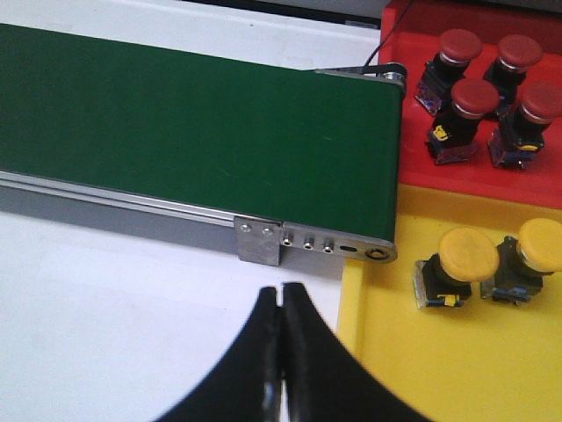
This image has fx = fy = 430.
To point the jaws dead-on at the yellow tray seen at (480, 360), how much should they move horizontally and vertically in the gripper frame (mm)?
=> Right: 143 mm, then down: 149 mm
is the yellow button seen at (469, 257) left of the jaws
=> No
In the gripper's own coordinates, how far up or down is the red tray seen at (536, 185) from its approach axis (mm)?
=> Down: 55 mm
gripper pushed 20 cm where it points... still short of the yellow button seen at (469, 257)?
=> No
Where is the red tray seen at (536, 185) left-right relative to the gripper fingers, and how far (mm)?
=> Right: 230 mm
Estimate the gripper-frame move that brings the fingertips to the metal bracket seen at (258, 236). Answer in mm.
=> Left: 19 mm, then down: 63 mm, then forward: 186 mm
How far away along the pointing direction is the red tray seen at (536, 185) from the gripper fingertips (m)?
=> Roughly 0.282 m
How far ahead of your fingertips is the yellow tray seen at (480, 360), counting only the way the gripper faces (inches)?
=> Roughly 6.3 in
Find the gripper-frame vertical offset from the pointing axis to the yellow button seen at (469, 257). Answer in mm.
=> Down: 59 mm
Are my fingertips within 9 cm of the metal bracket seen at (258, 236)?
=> No
